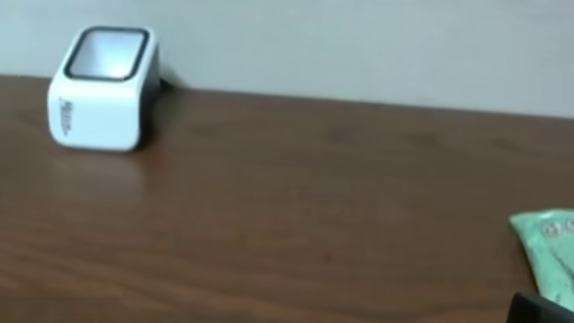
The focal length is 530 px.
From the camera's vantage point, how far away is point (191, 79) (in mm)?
621

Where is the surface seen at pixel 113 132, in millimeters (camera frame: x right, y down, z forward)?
(-160, -26, 472)

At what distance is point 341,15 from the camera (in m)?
0.574

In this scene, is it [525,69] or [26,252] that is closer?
[26,252]

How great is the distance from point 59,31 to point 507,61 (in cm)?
50.5

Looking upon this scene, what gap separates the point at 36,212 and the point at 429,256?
301 millimetres

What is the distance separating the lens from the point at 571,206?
0.466m

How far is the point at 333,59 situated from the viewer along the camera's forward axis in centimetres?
60.0

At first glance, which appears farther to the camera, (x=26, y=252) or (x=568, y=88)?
(x=568, y=88)

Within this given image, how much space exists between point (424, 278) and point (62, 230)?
26.4 cm

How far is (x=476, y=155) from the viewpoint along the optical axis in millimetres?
532

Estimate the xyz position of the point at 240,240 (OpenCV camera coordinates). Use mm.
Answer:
(-35, 59, 393)

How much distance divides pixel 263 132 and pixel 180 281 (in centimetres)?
22.8

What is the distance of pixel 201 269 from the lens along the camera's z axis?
1.184 ft

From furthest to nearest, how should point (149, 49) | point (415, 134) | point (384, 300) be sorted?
point (415, 134), point (149, 49), point (384, 300)

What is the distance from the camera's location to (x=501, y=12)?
1.850 ft

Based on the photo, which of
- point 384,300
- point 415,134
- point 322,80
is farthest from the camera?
point 322,80

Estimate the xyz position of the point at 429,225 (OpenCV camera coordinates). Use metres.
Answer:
(0.109, 0.050, 0.427)

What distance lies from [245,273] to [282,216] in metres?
0.075

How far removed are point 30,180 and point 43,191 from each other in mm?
24

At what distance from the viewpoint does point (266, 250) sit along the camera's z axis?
1.261ft

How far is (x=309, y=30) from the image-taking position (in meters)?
0.584

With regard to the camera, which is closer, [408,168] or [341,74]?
[408,168]
